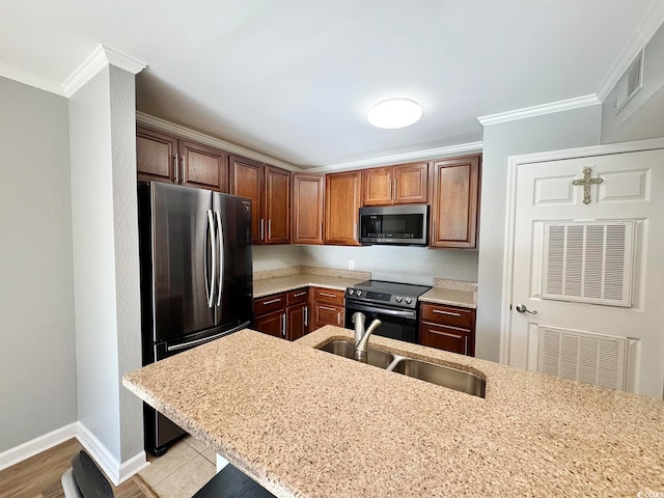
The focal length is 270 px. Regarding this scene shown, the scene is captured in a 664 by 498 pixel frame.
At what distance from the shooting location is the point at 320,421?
733 mm

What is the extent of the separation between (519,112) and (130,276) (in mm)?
2867

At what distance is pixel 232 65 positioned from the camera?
5.21 ft

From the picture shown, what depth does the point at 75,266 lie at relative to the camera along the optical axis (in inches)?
76.2

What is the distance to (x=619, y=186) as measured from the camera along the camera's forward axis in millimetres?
1785

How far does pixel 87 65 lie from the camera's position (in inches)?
62.9

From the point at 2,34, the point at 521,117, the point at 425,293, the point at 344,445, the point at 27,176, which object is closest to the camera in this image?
the point at 344,445

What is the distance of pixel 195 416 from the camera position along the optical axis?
0.75m

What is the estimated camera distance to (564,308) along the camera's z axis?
6.49 ft

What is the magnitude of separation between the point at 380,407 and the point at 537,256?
191 cm

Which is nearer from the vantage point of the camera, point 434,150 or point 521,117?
point 521,117

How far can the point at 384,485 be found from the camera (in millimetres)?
545

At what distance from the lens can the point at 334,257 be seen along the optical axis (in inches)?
153

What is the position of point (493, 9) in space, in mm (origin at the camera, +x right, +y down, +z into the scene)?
(695, -1030, 1183)

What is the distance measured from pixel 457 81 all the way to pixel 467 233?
1.36 m

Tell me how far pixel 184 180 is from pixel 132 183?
690 millimetres

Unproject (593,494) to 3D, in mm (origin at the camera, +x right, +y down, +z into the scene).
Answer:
(501, 470, 525)

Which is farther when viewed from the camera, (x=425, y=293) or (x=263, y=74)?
(x=425, y=293)

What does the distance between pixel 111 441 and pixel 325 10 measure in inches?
104

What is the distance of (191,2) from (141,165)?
1.22 metres

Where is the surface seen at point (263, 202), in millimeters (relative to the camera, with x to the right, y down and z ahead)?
(-766, -512, 3047)

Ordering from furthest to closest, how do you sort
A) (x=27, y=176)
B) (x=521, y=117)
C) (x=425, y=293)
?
(x=425, y=293)
(x=521, y=117)
(x=27, y=176)

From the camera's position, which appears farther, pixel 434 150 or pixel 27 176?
pixel 434 150
